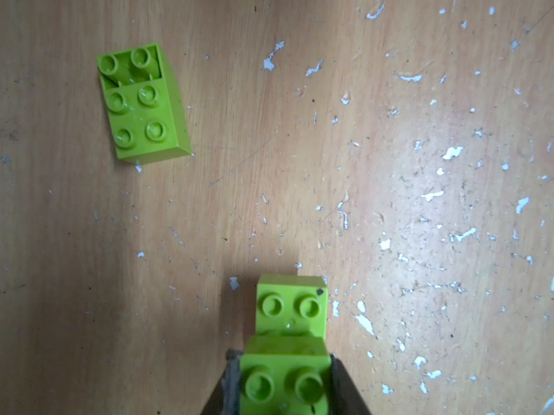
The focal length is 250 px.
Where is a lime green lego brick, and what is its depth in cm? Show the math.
Pixel: (292, 297)
Edge pixels: (256, 303), (326, 308)
Apparent size = sqrt((326 - 256)**2 + (308 - 303)**2) = 70 px
Actual size ~ 2.8 cm
Depth = focal length * actual size / apparent size = 250 * 2.8 / 70 = 10.0 cm
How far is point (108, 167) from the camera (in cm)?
14.3
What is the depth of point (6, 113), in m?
0.141
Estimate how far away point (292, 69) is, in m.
0.140
